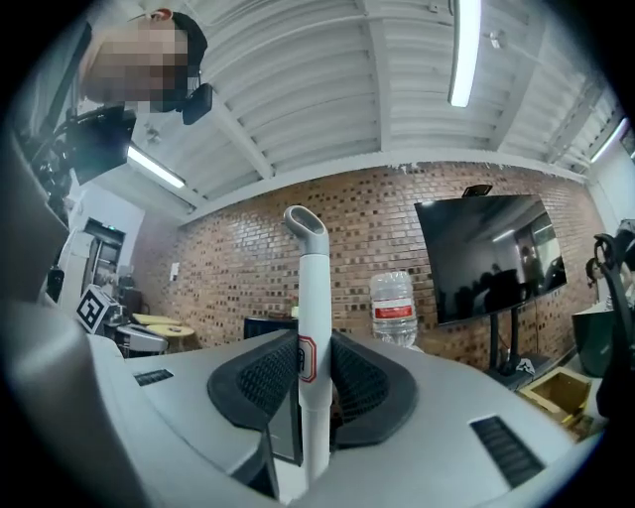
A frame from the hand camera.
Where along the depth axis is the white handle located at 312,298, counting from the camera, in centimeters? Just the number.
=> 9.7
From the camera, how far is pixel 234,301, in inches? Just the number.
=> 60.3
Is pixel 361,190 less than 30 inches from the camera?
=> no
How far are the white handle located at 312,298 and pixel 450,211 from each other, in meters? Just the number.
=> 1.118
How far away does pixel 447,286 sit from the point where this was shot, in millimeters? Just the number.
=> 651
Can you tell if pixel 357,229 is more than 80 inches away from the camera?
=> no
